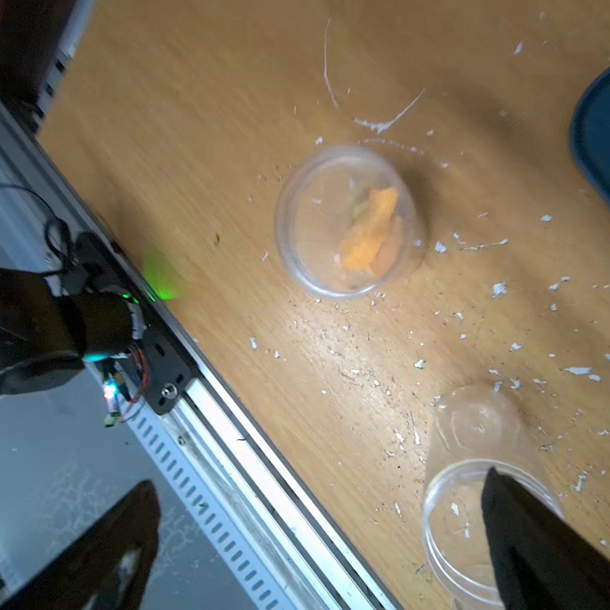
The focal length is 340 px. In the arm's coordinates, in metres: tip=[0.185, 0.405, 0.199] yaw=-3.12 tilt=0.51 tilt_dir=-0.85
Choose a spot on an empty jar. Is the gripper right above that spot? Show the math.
Empty jar: at (457, 507)
Where the gripper would land: (401, 351)
Error right in the image ≈ 0.039 m
Error up in the image ≈ -0.044 m
Image right, in the arm's axes = (cos(yaw), sin(yaw)) = (cos(-3.12), sin(-3.12)) = (-1.000, -0.022)
Image up, in the arm's axes = (-sin(yaw), cos(yaw)) = (0.022, -1.000)
Move = error right × image right + error up × image up = 0.039 × (-1.000, -0.022) + (-0.044) × (0.022, -1.000) = (-0.040, 0.043) m
Target = tip + move = (0.185, 0.405) + (-0.040, 0.043) = (0.145, 0.448) m
Length of the move = √((-0.040)² + 0.043²) = 0.059 m
Lined up (within 0.02 m)? 0.059 ≥ 0.02, so no
